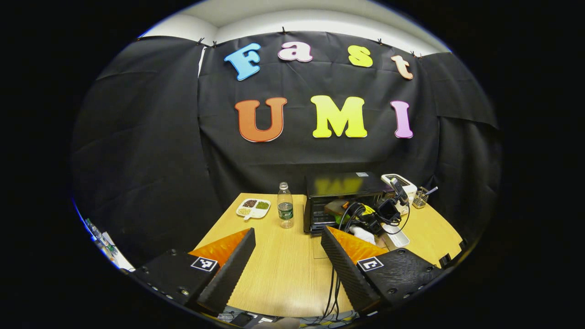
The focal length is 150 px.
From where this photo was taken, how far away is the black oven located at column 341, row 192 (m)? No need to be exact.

0.44 meters

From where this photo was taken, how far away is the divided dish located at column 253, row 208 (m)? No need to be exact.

0.64 meters

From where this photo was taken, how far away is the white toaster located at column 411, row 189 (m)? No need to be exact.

0.45 meters

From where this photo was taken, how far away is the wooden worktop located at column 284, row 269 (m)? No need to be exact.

0.34 meters

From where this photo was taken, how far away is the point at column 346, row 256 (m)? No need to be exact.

0.08 meters

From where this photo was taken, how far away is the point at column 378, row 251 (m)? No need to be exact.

0.08 meters

